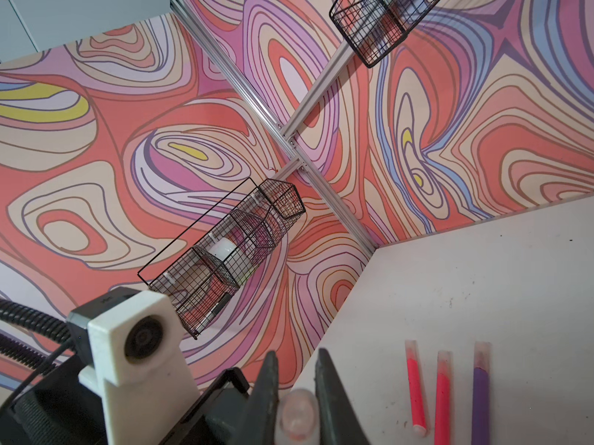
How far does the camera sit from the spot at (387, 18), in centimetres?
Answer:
45.6
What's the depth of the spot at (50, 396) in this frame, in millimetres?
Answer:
151
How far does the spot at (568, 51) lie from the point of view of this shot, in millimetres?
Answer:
364
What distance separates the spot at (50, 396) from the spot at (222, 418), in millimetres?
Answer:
111
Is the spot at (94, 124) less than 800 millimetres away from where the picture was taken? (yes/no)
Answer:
yes
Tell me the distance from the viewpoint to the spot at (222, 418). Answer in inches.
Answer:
5.4
